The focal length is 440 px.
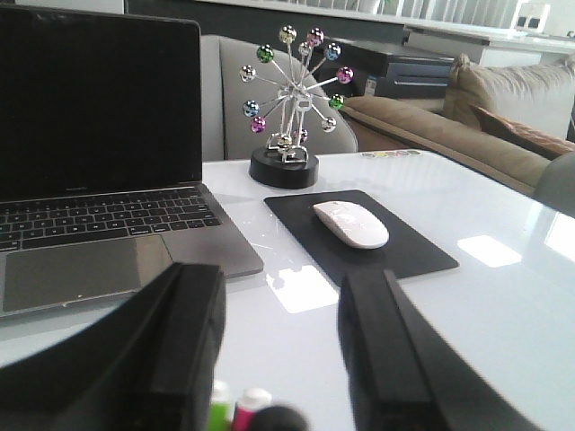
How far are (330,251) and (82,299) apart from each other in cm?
25.2

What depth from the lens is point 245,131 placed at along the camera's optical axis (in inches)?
35.08

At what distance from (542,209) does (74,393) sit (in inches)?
29.97

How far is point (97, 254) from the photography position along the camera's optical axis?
1.375 feet

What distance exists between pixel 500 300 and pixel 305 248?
0.684 ft

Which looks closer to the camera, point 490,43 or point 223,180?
point 223,180

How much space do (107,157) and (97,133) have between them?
0.031m

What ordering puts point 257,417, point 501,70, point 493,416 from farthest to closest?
point 501,70
point 257,417
point 493,416

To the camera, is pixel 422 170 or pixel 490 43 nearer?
pixel 422 170

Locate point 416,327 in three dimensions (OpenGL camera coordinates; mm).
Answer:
(25, -26, -88)

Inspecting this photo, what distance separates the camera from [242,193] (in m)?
0.607

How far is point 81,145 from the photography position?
20.26 inches

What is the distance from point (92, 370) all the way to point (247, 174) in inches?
23.81

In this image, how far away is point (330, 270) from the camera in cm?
46.0

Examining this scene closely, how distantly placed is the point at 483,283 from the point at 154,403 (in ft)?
1.548

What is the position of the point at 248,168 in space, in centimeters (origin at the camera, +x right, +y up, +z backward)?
(-6.3, 4.3, -69.4)

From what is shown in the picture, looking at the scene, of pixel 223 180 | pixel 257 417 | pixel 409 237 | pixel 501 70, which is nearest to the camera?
pixel 257 417

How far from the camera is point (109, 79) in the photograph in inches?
20.00

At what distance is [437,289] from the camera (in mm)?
458

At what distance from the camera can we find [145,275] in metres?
0.401

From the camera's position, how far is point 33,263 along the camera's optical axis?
1.294ft

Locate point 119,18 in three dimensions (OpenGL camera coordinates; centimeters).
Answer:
(-18.8, 19.8, -49.8)

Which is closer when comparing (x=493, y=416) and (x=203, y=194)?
(x=493, y=416)
